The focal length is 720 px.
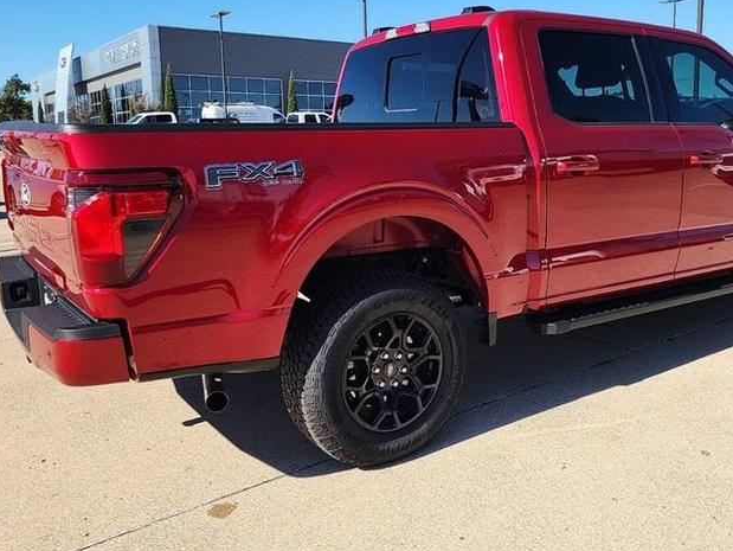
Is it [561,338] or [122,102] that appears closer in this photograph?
[561,338]

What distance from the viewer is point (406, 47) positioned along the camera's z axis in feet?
13.4

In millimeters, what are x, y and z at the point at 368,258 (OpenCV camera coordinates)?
(15, -79, 3348)

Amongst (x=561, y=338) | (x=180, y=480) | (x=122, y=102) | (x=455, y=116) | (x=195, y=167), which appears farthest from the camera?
(x=122, y=102)

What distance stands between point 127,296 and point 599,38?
109 inches

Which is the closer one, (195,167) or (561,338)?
(195,167)

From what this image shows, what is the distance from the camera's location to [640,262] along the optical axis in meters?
3.82

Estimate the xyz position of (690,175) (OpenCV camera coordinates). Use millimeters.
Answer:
(1847, -564, 3945)

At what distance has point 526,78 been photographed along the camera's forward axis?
3.38 metres

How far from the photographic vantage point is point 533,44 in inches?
136

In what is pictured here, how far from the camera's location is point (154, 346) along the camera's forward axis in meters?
2.68

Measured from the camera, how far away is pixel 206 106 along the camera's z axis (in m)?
30.4

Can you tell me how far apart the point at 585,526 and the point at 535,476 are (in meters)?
0.38

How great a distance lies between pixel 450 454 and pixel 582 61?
2.10 metres

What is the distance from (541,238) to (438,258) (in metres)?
0.52

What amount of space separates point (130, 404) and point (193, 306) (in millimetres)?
1516

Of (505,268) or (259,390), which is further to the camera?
(259,390)

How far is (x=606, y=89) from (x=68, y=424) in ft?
10.6

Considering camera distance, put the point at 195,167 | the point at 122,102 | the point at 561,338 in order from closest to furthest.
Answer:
1. the point at 195,167
2. the point at 561,338
3. the point at 122,102

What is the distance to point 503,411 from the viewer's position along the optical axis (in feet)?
12.0

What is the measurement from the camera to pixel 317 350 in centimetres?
293

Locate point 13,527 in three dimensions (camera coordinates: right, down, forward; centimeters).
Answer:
(-129, 92, 285)

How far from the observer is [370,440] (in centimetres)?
310
